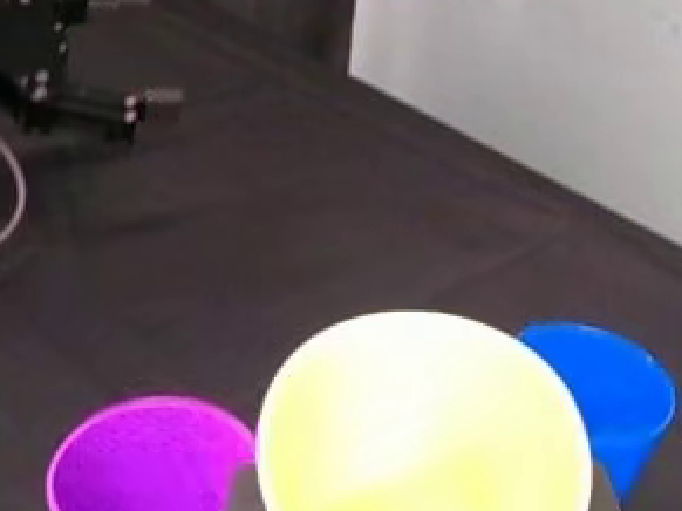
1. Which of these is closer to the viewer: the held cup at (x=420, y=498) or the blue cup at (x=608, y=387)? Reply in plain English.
Between the held cup at (x=420, y=498) and the blue cup at (x=608, y=387), the one that comes first in depth is the held cup.
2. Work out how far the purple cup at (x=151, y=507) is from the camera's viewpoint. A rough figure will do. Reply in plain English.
The purple cup at (x=151, y=507) is at a depth of 13 in.
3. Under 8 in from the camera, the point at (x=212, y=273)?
no
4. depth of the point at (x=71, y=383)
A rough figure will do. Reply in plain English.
The camera is separated from the point at (x=71, y=383) by 17 in.
